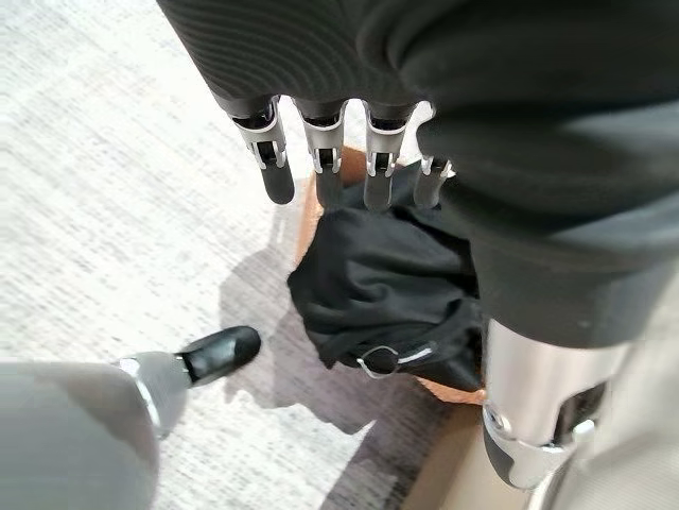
[request] How far is point (185, 60) from me, looking through this camera? Roughly is fine. Reply in plain English.
[reply] By my estimate, point (185, 60) is 63 centimeters from the camera.
[request] What depth would a depth sensor at the camera report for point (98, 81)? Roughly is fine. Reply in plain English.
[reply] The estimated depth of point (98, 81) from the camera is 57 centimeters.
[request] How far is point (80, 294) from me, looking through this camera? Roughly is fine. Reply in plain English.
[reply] The camera is separated from point (80, 294) by 49 centimeters.
[request] State how much farther from the camera point (18, 253) is than point (274, 61). Roughly is fine. Reply in plain English.
[reply] Behind point (274, 61), at a greater camera distance, sits point (18, 253), by 40 centimeters.
[request] delta depth point (467, 426) vs point (441, 20)? Roughly is fine. Reply in plain English.
[reply] Point (467, 426) sits deeper in the scene than point (441, 20), by 39 centimeters.
